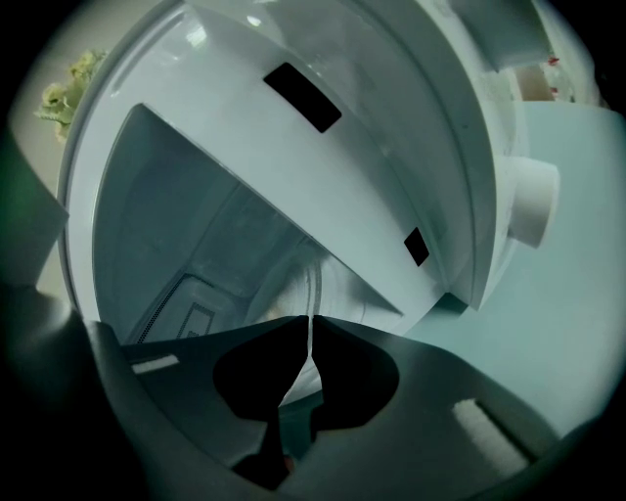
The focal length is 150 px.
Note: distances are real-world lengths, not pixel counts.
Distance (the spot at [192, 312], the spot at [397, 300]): 0.367m
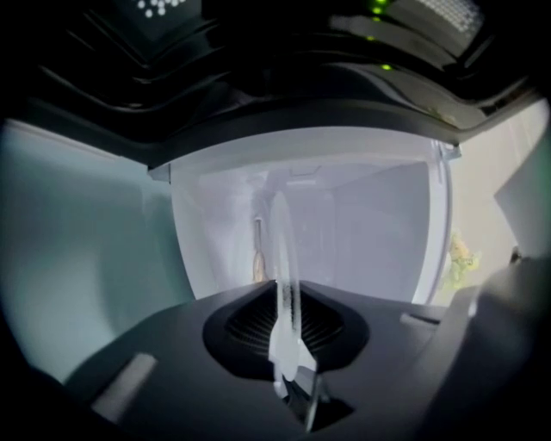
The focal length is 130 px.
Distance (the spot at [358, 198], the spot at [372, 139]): 0.201m
